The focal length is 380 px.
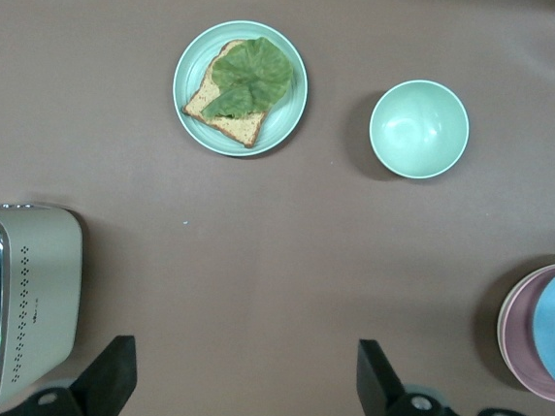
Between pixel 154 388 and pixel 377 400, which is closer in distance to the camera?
pixel 377 400

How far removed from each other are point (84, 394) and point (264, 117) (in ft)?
1.62

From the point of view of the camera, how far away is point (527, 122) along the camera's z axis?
56.7cm

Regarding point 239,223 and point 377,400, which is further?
point 239,223

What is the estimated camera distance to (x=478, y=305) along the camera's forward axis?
0.57m

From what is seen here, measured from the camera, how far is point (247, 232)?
57.8 cm

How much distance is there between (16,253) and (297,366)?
1.357 feet

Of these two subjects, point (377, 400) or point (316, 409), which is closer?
point (377, 400)

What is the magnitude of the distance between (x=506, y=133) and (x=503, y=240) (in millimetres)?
162

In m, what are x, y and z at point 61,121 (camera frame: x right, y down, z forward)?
(-0.341, -0.137, 0.588)

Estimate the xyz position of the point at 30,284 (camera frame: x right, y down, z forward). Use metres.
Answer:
(-0.306, 0.095, 0.455)

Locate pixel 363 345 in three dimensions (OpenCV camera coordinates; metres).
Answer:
(0.033, 0.053, 0.143)

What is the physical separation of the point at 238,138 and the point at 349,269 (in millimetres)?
259

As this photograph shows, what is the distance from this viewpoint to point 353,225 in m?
0.57

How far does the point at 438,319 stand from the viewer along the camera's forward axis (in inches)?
22.38

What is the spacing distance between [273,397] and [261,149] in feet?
1.25

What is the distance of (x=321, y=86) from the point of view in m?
0.58

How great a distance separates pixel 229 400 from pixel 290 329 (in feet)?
0.49

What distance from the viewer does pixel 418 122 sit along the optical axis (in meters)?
0.56

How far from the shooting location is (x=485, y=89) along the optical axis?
0.57m

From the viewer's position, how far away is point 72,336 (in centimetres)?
56.0
